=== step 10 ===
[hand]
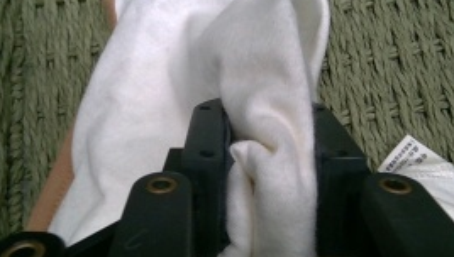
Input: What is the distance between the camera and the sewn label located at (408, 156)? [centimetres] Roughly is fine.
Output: 14 cm
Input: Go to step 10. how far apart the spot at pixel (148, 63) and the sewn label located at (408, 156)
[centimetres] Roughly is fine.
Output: 11 cm
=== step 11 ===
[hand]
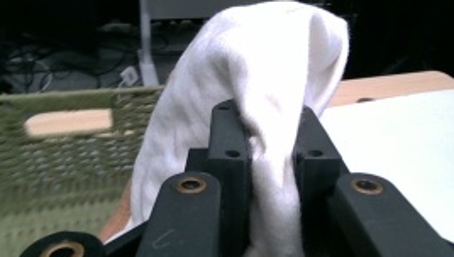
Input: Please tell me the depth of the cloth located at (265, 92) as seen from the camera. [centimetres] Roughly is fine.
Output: 10 cm
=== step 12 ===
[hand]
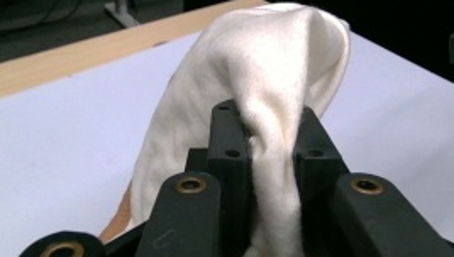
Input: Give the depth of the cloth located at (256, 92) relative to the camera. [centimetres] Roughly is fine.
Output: 10 cm
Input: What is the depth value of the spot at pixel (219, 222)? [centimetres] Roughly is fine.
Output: 6 cm
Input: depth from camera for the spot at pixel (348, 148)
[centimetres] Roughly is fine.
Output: 37 cm
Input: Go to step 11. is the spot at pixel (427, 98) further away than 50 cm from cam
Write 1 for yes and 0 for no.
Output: 1
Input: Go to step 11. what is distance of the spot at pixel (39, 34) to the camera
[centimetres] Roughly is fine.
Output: 174 cm
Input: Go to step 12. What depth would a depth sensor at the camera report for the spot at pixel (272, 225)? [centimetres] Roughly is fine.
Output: 8 cm
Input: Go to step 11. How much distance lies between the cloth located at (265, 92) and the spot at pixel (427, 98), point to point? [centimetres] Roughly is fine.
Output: 64 cm
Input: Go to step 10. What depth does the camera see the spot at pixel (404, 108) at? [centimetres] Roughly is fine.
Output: 15 cm
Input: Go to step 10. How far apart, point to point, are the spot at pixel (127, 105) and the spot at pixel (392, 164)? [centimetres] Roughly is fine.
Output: 10 cm
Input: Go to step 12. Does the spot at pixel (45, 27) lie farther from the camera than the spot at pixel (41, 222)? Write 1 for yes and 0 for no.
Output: 1
